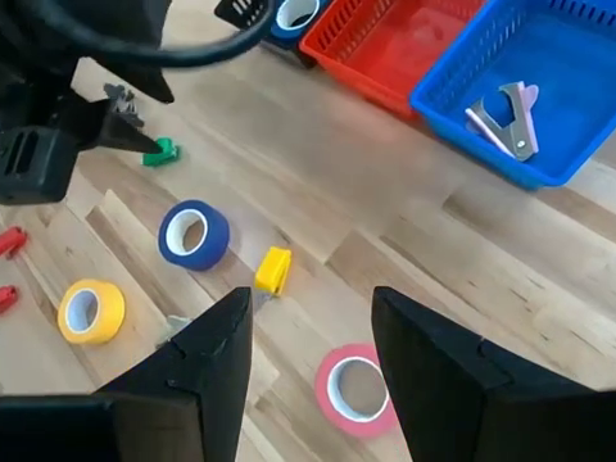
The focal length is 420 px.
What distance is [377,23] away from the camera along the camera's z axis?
1.276 ft

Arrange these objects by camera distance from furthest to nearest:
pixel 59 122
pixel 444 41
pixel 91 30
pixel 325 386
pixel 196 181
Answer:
pixel 196 181 → pixel 444 41 → pixel 325 386 → pixel 59 122 → pixel 91 30

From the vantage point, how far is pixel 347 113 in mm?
379

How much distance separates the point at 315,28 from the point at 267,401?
12.05 inches

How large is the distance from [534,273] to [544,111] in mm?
123

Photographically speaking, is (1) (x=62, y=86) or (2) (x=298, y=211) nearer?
(1) (x=62, y=86)

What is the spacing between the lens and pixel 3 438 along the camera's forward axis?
0.034 m

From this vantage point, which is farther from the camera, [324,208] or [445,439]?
[324,208]

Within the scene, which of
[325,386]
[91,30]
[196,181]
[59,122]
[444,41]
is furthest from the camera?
[196,181]

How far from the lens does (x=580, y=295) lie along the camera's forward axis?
0.941 ft

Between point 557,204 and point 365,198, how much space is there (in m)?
0.138

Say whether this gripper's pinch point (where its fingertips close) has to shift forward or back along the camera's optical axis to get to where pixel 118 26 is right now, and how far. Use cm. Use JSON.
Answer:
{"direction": "forward", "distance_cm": 7.5}

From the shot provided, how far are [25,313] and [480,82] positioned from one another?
510mm

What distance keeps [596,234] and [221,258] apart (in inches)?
11.38

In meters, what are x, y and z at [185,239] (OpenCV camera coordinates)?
(-0.120, 0.008, 0.398)

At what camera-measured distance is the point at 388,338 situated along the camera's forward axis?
0.311 ft

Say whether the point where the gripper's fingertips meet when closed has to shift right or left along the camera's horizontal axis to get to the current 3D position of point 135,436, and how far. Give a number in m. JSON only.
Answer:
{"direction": "left", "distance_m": 0.019}

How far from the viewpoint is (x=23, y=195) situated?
0.625ft

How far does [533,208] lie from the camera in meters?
0.310

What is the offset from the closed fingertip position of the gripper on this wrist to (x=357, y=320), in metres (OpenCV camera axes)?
(0.035, 0.051, 0.218)

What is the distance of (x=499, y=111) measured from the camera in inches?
12.97

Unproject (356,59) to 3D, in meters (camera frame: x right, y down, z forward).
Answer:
(0.044, -0.158, 0.386)

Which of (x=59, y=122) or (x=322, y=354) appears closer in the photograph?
(x=59, y=122)

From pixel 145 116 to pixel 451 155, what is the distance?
1.082ft

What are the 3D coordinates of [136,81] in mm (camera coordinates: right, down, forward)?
(-120, -105, 283)

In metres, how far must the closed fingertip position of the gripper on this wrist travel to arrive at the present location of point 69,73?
0.193

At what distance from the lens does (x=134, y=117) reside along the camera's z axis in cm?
44.9
